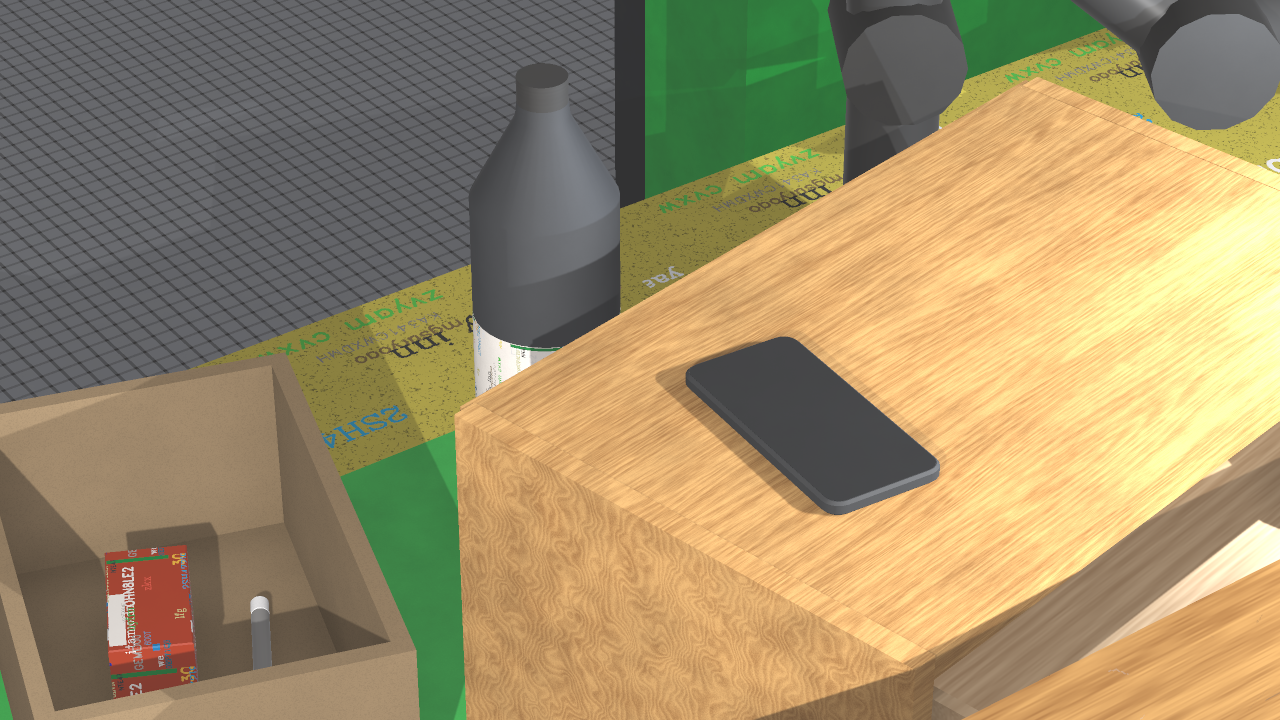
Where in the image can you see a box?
(150, 620)

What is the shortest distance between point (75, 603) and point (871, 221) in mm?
529

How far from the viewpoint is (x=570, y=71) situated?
13.951ft

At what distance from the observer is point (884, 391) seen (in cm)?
161.5

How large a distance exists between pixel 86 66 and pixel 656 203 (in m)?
2.165

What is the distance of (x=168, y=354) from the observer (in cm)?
367.0

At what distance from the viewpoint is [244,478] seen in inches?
74.98

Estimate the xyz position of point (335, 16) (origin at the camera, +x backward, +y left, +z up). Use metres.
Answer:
(-4.387, 0.428, 0.483)

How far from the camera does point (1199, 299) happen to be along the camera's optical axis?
66.50 inches

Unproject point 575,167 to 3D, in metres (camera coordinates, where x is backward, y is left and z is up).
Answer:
(-1.779, 0.037, 0.110)

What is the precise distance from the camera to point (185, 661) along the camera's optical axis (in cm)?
175.2

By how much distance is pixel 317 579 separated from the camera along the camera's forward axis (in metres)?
1.845

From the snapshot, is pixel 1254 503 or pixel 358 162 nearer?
pixel 1254 503

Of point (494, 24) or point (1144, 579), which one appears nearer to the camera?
point (1144, 579)

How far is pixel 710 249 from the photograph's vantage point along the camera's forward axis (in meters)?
2.208

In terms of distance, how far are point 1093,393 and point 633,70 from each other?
216.0 cm

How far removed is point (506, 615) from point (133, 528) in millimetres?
352

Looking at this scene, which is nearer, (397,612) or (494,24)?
(397,612)
